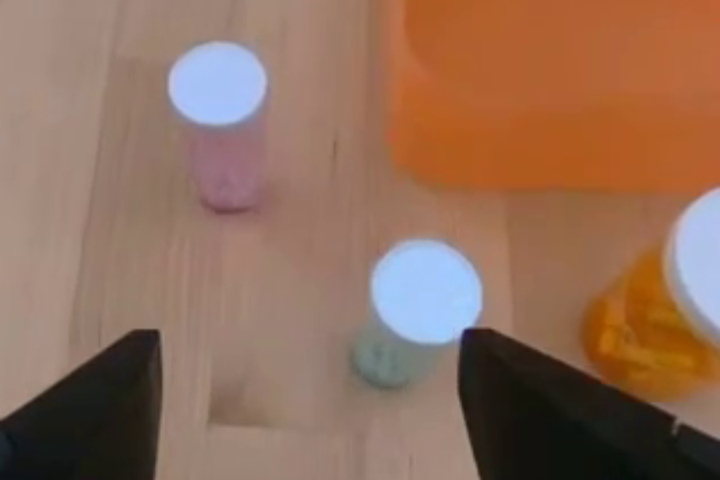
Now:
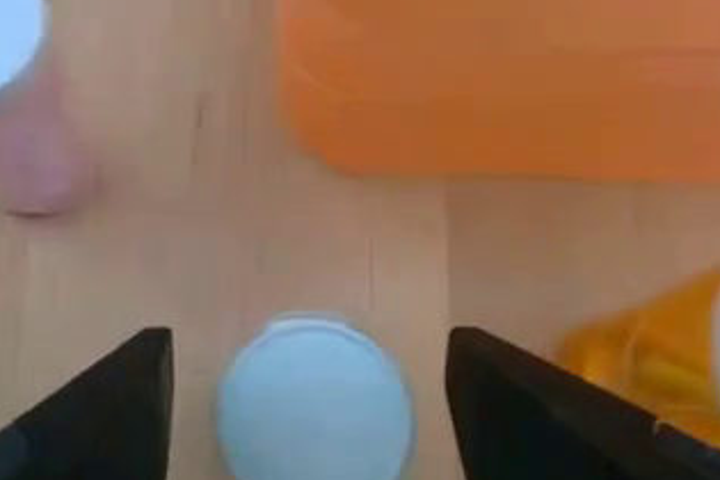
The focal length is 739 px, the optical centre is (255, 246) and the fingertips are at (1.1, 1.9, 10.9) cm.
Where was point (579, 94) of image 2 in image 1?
[592, 127]
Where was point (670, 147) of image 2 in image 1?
[662, 165]
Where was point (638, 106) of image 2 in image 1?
[634, 134]
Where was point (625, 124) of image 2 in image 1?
[627, 148]
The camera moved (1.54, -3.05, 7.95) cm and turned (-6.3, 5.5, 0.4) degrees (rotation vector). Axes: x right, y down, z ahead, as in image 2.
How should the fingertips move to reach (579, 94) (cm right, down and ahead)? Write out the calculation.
Match in image 1: (592, 127)
Lens distortion: small
With the camera's turn undone = (592, 127) rotated by (6.3, -5.5, -0.4) degrees = (515, 46)
Disparity in x = 515 - 579 = -64 px
Pixels from centre = 515 - 255 = 260 px
Depth = (focal length * move right - pixels from centre * move ahead) / disparity = (739 * 1.54 - 260 * 7.95) / (-64) = (1138.06 - 2067) / (-64) = -928.94 / (-64) = 14.5 cm
Right of the camera = (x - centre x) * depth / focal length = (579 - 255) * 14.5 / 739 = 6.4 cm
Down from the camera = (y - centre y) * depth / focal length = (94 - 246) * 14.5 / 739 = -3.0 cm
From the fingertips = (right, down, depth) - fingertips = (6.4, -3.0, 14.5) - (1.1, 1.9, 10.9) = (5.3, -4.9, 3.6) cm
Between the fingers? no
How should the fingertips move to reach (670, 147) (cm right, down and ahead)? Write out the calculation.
Match in image 1: (662, 165)
Lens distortion: small
With the camera's turn undone = (662, 165) rotated by (6.3, -5.5, -0.4) degrees = (579, 85)
Disparity in x = 579 - 670 = -91 px
Pixels from centre = 579 - 255 = 324 px
Depth = (focal length * move right - pixels from centre * move ahead) / disparity = (739 * 1.54 - 324 * 7.95) / (-91) = (1138.06 - 2575.8) / (-91) = -1437.74 / (-91) = 15.8 cm
Right of the camera = (x - centre x) * depth / focal length = (670 - 255) * 15.8 / 739 = 8.9 cm
Down from the camera = (y - centre y) * depth / focal length = (147 - 246) * 15.8 / 739 = -2.1 cm
From the fingertips = (right, down, depth) - fingertips = (8.9, -2.1, 15.8) - (1.1, 1.9, 10.9) = (7.8, -4.0, 4.9) cm
Between the fingers? no
